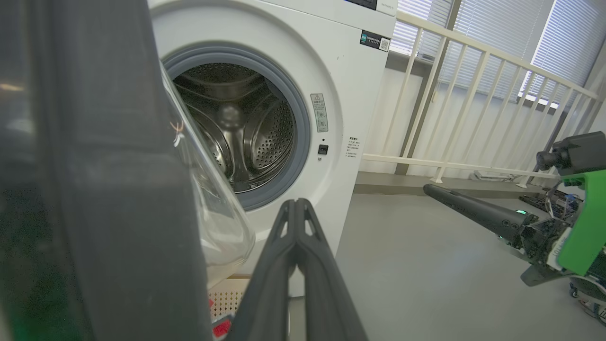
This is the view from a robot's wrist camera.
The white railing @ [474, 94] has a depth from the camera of 1.28 m.
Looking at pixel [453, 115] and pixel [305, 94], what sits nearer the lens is pixel [305, 94].
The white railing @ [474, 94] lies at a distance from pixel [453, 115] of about 0.15 m.
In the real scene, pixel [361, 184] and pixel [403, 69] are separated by 0.68 m, point to point.
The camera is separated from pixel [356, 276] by 0.78 m.
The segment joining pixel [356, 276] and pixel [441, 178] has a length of 1.04 m.
